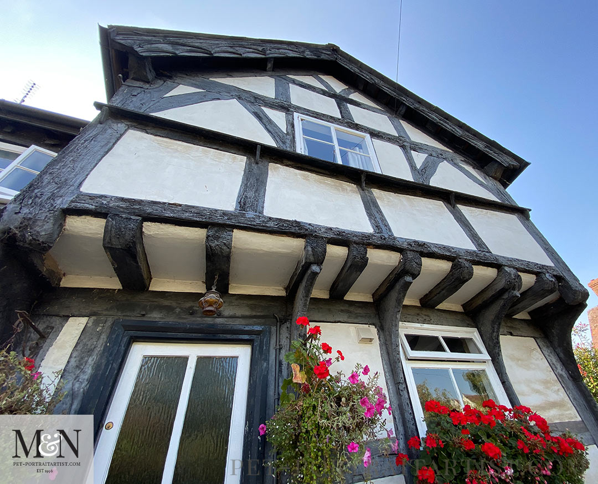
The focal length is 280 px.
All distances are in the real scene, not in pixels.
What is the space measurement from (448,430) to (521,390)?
164 cm

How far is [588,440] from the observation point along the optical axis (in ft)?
9.71

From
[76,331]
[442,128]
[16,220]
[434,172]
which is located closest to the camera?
[16,220]

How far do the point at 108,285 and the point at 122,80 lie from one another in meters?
2.77

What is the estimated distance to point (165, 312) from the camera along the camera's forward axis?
250 cm

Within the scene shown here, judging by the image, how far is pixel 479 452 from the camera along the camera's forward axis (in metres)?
2.08

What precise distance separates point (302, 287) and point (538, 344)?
11.0 feet

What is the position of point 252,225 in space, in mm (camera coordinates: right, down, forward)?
(-413, -142, 2449)

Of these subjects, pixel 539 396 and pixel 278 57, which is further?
pixel 278 57

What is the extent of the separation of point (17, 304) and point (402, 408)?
3280 mm

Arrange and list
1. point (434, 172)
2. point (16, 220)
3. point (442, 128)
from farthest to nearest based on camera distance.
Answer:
point (442, 128), point (434, 172), point (16, 220)

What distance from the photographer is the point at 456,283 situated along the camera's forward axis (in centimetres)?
308

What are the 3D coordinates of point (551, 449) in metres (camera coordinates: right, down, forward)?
(2.05, 1.68, 2.25)

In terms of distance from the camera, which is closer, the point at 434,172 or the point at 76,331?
the point at 76,331

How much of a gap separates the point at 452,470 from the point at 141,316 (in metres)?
2.73

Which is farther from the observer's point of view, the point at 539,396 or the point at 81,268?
the point at 539,396

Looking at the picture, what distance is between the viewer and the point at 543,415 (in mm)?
3023

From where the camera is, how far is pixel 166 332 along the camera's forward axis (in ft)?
7.93

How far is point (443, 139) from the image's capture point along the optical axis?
19.6ft

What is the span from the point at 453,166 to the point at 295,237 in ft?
13.7

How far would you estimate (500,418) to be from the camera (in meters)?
2.39

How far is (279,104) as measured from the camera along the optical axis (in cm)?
444

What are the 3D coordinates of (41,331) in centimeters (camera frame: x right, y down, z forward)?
(-202, 70, 218)
